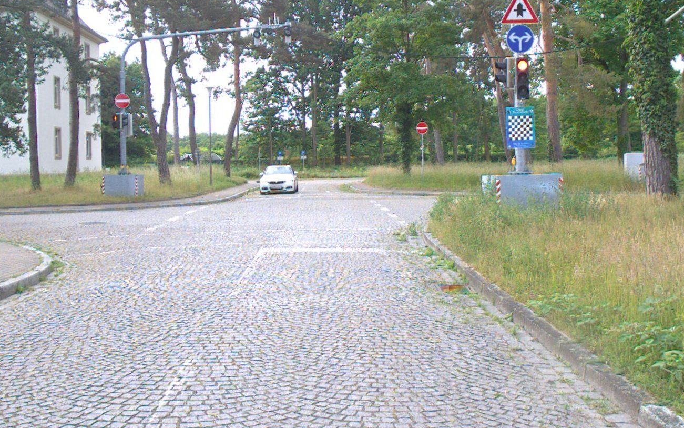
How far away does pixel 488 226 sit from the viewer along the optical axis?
1390cm

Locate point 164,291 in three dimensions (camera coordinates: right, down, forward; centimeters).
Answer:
(-215, 89, 1032)

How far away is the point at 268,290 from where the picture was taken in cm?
1016

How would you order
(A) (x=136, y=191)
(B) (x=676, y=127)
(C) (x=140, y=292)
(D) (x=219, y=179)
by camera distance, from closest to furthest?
(C) (x=140, y=292)
(B) (x=676, y=127)
(A) (x=136, y=191)
(D) (x=219, y=179)

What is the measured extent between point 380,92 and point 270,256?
3611 centimetres

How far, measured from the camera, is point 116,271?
1292 cm

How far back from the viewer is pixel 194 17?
41.2m

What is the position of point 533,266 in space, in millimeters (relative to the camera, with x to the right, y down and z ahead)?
(2226, 573, 9922)

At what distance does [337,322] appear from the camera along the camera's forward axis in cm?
825

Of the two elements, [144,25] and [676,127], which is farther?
[144,25]

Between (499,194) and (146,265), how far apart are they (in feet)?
20.0

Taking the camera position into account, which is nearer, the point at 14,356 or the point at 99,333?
the point at 14,356

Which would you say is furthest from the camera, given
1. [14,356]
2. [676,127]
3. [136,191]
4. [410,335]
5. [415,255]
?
[136,191]

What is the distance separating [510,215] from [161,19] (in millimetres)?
25653

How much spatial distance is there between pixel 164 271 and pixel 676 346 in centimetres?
816

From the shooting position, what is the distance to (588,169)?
37679 millimetres

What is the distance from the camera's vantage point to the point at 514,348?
7.50 metres

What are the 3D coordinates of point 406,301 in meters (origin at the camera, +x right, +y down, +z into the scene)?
(0.71, 0.91, 9.43)

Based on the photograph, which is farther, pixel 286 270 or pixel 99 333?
pixel 286 270

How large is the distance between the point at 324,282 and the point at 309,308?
1893 mm

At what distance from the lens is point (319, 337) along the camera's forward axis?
7554 millimetres

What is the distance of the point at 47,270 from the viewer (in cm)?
1297

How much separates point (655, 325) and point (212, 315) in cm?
426
